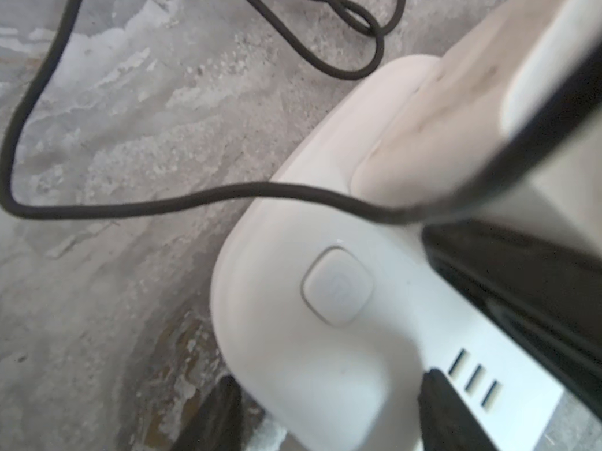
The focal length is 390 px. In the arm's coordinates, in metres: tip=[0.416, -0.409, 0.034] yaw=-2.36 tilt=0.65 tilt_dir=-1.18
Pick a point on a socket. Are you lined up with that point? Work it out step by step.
Socket: at (283, 357)
Spot straight below the gripper: (326, 395)
Error right in the image ≈ -0.011 m
Error up in the image ≈ 0.010 m
Image right, in the arm's axes = (cos(yaw), sin(yaw)) = (cos(-2.36), sin(-2.36)) = (-0.710, -0.704)
Image up, in the arm's axes = (-sin(yaw), cos(yaw)) = (0.704, -0.710)
Move = error right × image right + error up × image up = -0.011 × (-0.710, -0.704) + 0.010 × (0.704, -0.710) = (0.015, 0.001) m
Target = tip + move = (0.416, -0.409) + (0.015, 0.001) = (0.431, -0.408) m
Distance to move = √(0.015² + 0.001²) = 0.015 m
Lined up (within 0.02 m)? 0.015 < 0.02, so yes
